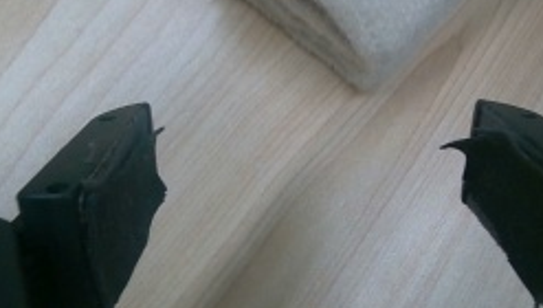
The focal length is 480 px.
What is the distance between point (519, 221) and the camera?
85 mm

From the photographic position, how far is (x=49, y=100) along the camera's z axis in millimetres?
159

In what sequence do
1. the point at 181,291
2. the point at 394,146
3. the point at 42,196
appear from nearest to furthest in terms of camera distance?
the point at 42,196 → the point at 181,291 → the point at 394,146

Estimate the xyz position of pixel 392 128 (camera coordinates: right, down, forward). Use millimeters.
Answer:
(44, -9, 171)

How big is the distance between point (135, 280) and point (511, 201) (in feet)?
0.35

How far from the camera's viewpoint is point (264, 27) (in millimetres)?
177

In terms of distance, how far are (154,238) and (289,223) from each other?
43 mm

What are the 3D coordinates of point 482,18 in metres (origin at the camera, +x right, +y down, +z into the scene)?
(0.086, -0.055, 0.190)

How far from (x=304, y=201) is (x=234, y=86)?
4.7 centimetres

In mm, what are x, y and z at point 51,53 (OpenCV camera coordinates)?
(-75, -34, 164)

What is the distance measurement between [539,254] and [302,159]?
92 mm

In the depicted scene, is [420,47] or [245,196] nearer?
[245,196]

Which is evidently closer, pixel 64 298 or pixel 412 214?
pixel 64 298

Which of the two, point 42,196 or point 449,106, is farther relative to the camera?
point 449,106

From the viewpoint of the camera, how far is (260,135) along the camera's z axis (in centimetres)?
16.5

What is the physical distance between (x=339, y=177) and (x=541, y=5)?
118mm

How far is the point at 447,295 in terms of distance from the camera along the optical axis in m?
0.16

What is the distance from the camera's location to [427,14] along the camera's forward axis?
16.1 centimetres

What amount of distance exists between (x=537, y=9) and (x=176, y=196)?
0.16 metres

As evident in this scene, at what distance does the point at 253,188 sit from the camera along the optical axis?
0.522 feet

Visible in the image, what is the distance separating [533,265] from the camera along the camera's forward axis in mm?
83

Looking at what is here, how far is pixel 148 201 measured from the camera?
99mm

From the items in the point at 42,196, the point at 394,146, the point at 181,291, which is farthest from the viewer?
the point at 394,146
